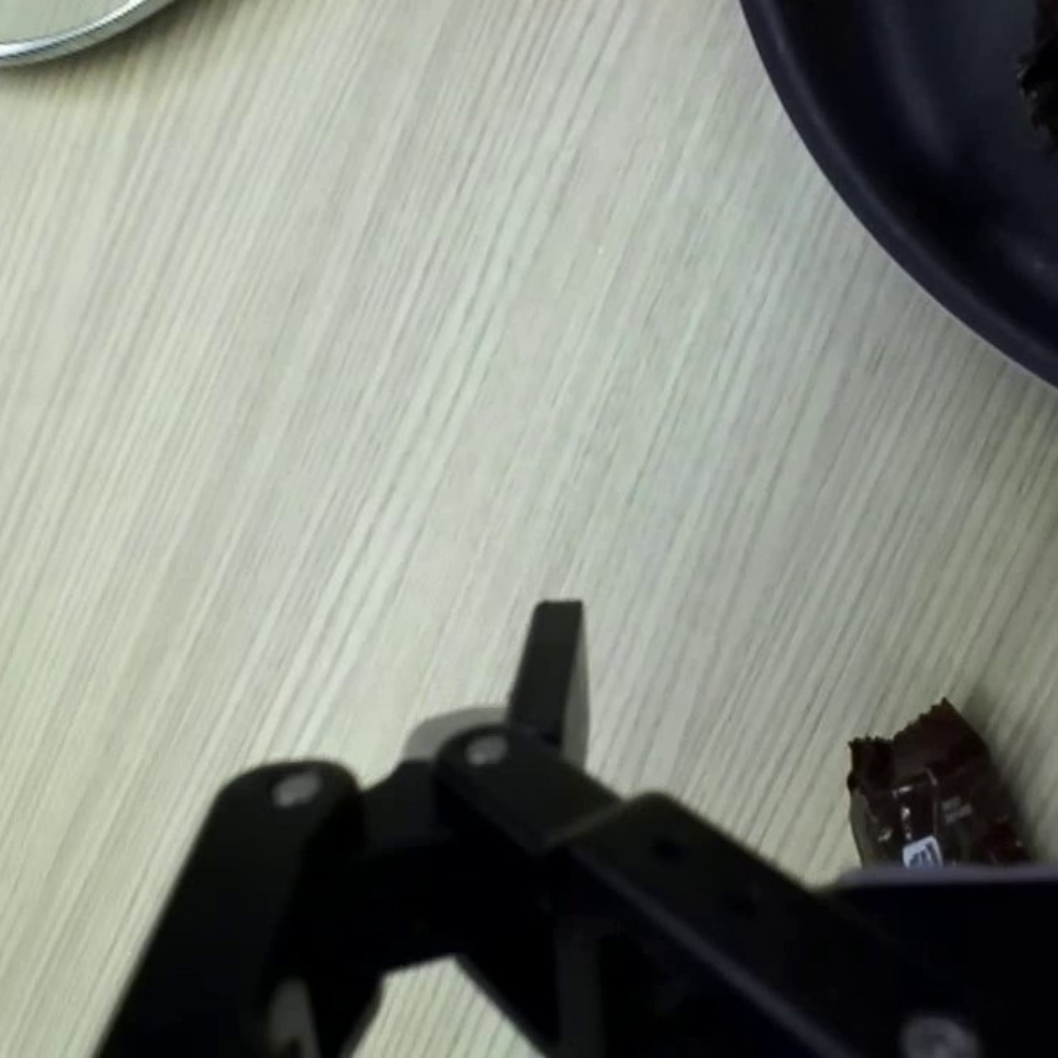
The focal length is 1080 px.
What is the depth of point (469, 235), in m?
0.28
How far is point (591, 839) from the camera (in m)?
0.09
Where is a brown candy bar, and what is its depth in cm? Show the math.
Pixel: (936, 794)
Endpoints: (851, 827), (1002, 775)
Apparent span = √((1002 − 851)² + (827 − 775)²) = 160 px
Actual span ≈ 3.3 cm
Depth = focal length × actual span ÷ apparent span = 1080 × 3.3 ÷ 160 = 22.3 cm
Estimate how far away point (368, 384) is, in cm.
29.0
